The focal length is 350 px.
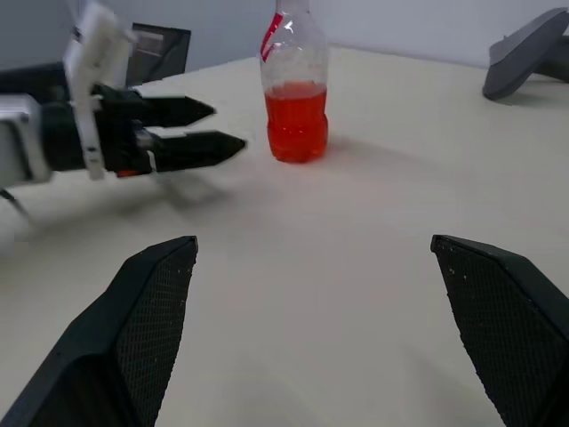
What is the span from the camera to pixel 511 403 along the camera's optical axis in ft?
0.225

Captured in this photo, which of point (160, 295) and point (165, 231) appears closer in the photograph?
point (160, 295)

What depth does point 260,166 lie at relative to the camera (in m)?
0.359

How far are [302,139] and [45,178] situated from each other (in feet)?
0.702

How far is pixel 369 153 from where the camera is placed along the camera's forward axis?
14.34 inches

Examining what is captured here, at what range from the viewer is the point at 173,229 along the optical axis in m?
0.282

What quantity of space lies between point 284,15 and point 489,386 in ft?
0.969

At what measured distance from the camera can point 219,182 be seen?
337 mm

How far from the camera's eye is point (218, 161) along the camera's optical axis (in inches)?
11.19

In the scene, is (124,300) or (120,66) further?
(120,66)

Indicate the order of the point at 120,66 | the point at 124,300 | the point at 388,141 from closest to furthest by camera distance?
the point at 124,300
the point at 120,66
the point at 388,141

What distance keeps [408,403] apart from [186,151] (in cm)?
21.2

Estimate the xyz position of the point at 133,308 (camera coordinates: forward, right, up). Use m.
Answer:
(0.063, -0.026, -0.017)

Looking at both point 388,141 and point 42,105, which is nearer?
point 42,105

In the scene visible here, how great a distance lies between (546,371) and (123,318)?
0.074m

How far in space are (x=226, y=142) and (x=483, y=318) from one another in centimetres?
23.5

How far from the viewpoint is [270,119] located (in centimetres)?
33.3

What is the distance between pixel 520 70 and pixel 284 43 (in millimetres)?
303

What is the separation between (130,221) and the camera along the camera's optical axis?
29.3cm

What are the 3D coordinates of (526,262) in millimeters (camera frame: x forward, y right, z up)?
(75, 54, -11)

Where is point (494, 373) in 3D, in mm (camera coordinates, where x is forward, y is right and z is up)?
(74, 46, -34)

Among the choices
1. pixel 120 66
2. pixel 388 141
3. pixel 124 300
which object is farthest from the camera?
pixel 388 141

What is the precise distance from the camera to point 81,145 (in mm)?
246
